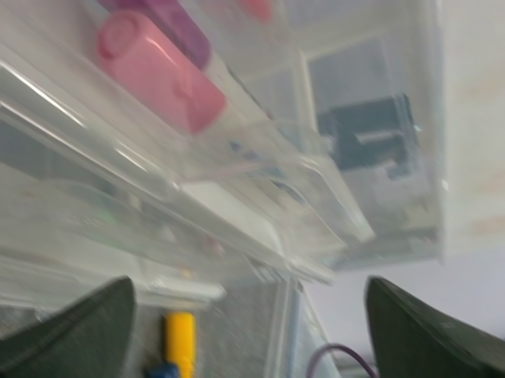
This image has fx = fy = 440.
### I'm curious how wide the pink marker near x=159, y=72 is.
1.3 cm.

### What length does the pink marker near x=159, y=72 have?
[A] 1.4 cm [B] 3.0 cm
[B]

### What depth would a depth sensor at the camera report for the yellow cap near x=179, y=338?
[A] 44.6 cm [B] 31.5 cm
[B]

